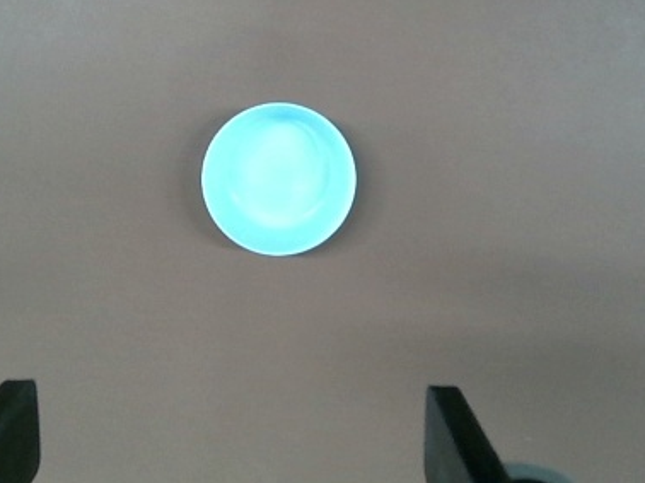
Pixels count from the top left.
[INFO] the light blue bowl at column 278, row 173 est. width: 12.2 centimetres.
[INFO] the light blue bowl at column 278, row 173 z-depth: 55.5 centimetres.
